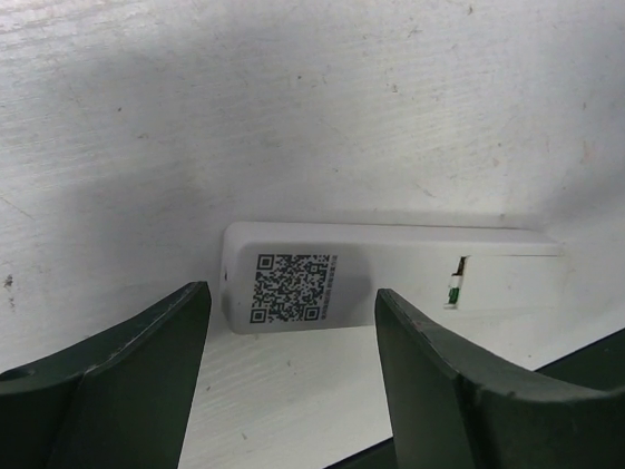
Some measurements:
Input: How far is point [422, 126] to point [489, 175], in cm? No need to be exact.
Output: 4cm
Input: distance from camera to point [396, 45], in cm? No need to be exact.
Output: 15cm
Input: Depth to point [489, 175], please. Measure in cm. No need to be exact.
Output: 19cm
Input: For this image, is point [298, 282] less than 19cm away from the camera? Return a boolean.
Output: true
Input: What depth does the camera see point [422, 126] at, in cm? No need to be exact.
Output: 17cm
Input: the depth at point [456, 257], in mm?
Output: 172mm
